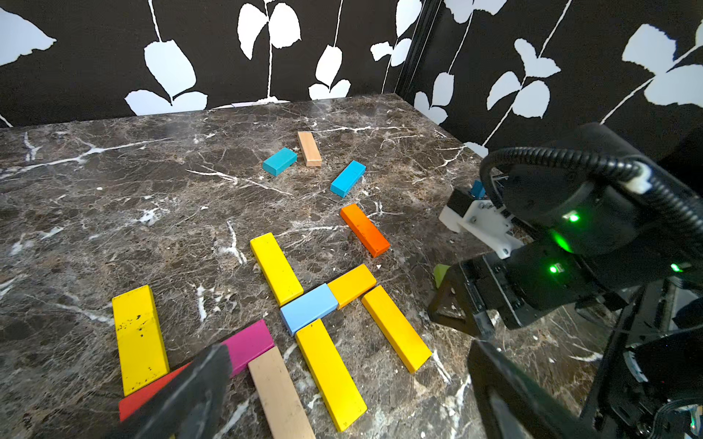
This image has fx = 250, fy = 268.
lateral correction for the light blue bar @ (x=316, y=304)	3 centimeters left.
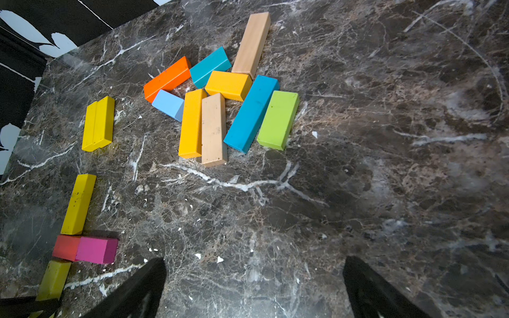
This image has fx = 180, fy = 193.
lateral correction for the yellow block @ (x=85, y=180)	28 centimeters left.
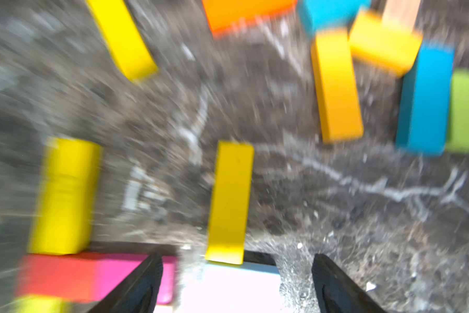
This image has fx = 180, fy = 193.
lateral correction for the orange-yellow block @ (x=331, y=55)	9 centimeters right.
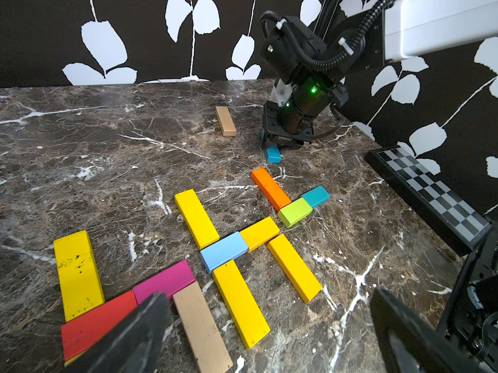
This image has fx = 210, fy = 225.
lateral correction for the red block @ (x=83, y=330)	17 centimeters left.
